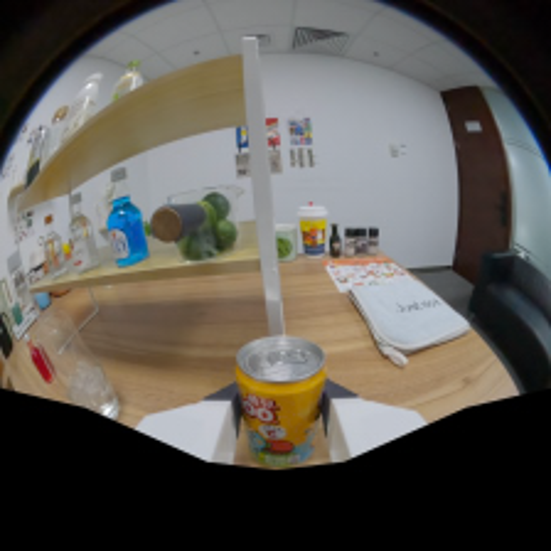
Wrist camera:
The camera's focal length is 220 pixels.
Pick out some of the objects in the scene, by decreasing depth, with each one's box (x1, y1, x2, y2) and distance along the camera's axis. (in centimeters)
1. small dark bottle: [330, 224, 342, 258], 60.3 cm
2. spice jar: [367, 229, 379, 256], 60.2 cm
3. spice jar: [357, 229, 369, 256], 59.9 cm
4. spice jar: [344, 229, 357, 256], 59.2 cm
5. green lime: [278, 236, 293, 258], 59.0 cm
6. white fabric pouch: [349, 276, 470, 367], 28.5 cm
7. wooden shelf: [30, 221, 261, 293], 16.5 cm
8. blue liquid bottle: [106, 167, 150, 268], 16.2 cm
9. green lime: [216, 219, 239, 251], 16.2 cm
10. clear glass bowl: [167, 184, 244, 263], 15.7 cm
11. green lime: [177, 231, 219, 261], 15.3 cm
12. green lime: [204, 192, 231, 219], 15.3 cm
13. green lime: [199, 202, 219, 231], 15.0 cm

